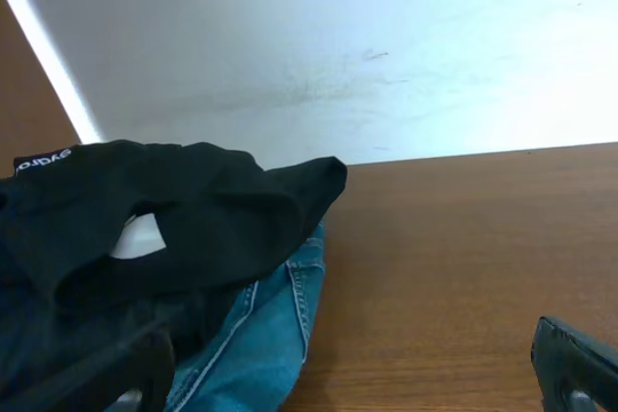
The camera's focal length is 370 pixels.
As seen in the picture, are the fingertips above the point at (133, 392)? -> yes
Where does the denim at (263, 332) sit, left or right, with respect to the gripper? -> left
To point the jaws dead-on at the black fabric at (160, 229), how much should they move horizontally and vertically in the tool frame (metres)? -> left 0.121 / down 0.042
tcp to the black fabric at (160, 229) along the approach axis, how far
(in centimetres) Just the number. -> 12.9
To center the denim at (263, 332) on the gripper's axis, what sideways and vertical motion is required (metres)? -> left 0.069 / down 0.136
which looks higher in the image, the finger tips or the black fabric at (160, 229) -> the black fabric at (160, 229)
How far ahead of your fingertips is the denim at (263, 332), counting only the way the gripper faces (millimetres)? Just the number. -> 139
